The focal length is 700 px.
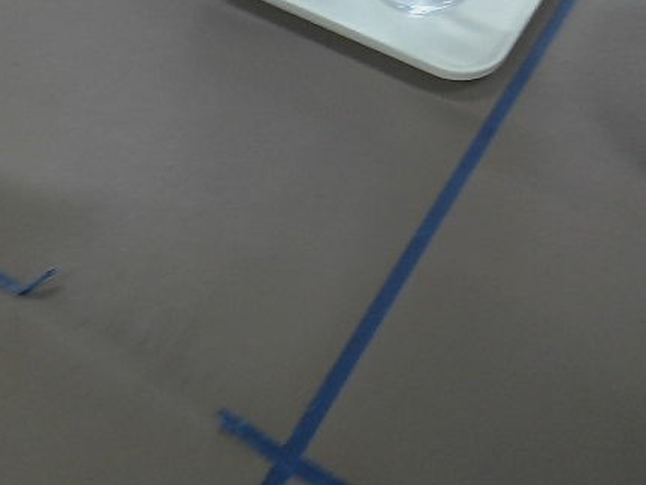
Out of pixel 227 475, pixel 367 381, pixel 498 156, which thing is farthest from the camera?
pixel 498 156

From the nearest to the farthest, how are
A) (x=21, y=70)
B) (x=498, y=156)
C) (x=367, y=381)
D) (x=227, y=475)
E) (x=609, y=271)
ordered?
(x=227, y=475) < (x=367, y=381) < (x=609, y=271) < (x=498, y=156) < (x=21, y=70)

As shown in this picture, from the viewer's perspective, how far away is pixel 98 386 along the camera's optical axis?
1.127ft

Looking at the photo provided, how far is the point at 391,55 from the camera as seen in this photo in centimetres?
46.4

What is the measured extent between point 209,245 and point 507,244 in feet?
0.55

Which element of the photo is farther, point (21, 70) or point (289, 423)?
point (21, 70)

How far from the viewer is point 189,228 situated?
0.40 meters

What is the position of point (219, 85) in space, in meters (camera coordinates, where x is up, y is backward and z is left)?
(0.099, -0.449, 0.065)

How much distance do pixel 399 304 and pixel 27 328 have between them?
191 millimetres

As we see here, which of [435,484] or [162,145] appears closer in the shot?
[435,484]

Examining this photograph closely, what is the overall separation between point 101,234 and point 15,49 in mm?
159

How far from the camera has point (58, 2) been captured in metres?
0.48

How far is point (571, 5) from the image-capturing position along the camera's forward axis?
0.49 m

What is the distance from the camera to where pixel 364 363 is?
1.167 feet

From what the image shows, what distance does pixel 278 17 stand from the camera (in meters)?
0.48

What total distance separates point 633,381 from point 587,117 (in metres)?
0.17

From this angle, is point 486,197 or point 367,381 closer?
point 367,381

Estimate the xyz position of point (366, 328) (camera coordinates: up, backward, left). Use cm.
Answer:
(-4.5, -36.6, -2.3)

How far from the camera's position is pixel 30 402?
0.34 meters

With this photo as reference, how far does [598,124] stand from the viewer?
1.427 feet

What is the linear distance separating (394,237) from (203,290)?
110 millimetres

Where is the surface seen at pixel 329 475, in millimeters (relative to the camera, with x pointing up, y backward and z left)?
(-109, -327, -3)

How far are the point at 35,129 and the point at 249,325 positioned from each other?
0.18 m
